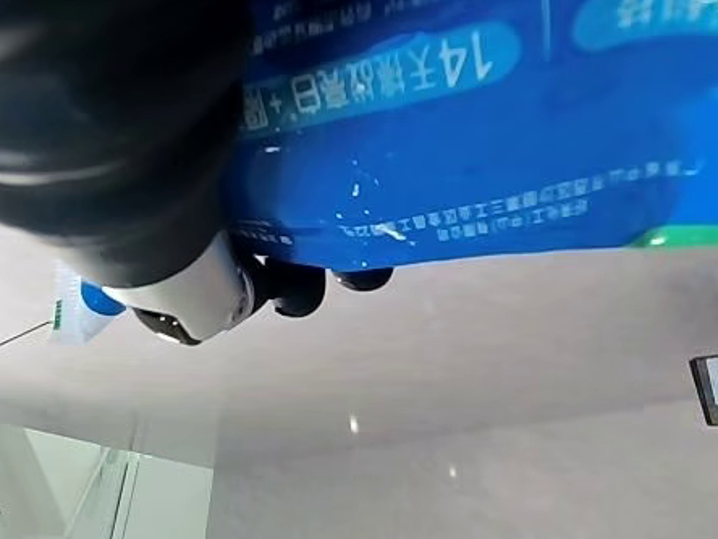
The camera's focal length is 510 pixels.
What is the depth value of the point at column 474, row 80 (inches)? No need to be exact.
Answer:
3 in
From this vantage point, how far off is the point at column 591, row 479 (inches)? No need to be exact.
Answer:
52 in
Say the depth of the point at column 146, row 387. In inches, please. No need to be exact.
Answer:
45 in
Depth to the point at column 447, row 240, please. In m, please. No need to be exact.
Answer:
0.11 m
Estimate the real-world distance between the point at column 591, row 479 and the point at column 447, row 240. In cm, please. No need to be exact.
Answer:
144 cm
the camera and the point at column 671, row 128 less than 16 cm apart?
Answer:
yes
